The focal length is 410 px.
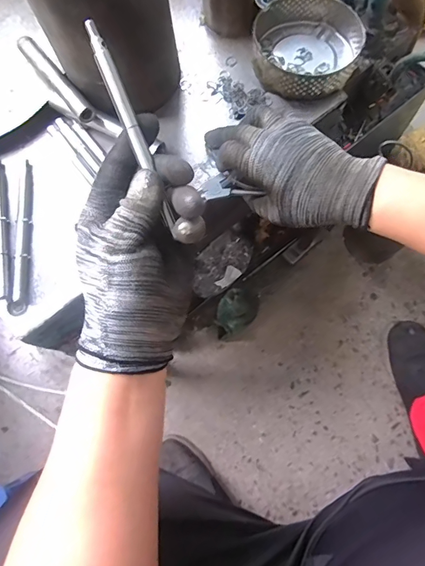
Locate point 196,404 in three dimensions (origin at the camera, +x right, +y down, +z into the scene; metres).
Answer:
(-0.031, 0.235, 0.821)

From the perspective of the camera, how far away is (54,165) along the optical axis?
45.7 cm

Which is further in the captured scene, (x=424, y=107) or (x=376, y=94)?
(x=424, y=107)

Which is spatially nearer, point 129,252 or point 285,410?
point 129,252

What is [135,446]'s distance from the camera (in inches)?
11.24

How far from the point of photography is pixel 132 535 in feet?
0.913

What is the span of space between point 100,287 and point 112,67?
0.155 metres

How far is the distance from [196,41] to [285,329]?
555 mm

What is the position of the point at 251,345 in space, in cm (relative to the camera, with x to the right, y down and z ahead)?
(7.9, 12.6, 84.2)

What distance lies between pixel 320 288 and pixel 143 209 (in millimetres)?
652

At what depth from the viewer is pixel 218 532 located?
0.405 meters

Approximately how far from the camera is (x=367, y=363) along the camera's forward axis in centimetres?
83.3

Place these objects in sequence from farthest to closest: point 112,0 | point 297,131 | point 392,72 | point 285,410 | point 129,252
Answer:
point 285,410
point 392,72
point 297,131
point 112,0
point 129,252

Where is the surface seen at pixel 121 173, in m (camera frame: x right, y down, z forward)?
(-0.068, -0.081, 0.300)

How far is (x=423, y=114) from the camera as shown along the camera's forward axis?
3.425ft

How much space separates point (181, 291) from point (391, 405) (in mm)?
674

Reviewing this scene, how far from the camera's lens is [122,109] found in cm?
28.5

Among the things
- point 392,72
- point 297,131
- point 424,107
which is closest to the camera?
point 297,131

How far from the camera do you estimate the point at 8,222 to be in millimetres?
441

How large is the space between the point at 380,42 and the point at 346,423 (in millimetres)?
666

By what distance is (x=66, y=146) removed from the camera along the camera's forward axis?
461mm

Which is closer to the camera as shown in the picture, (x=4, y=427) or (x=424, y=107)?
(x=4, y=427)

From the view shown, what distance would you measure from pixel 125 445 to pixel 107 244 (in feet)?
0.435
